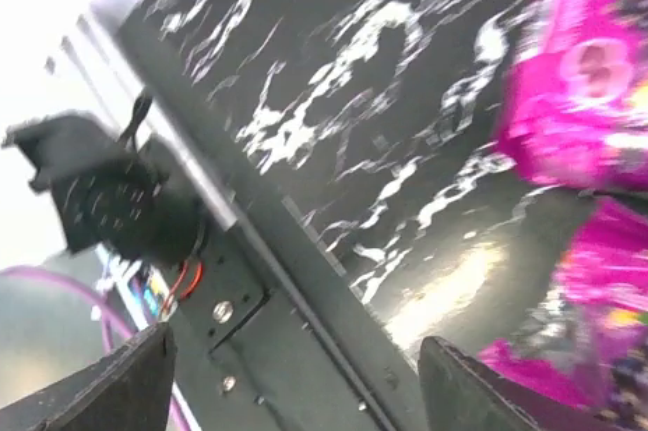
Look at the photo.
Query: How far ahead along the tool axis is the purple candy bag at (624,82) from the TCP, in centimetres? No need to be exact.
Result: approximately 15 centimetres
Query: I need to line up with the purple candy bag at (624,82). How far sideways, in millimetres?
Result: 155 millimetres to the right
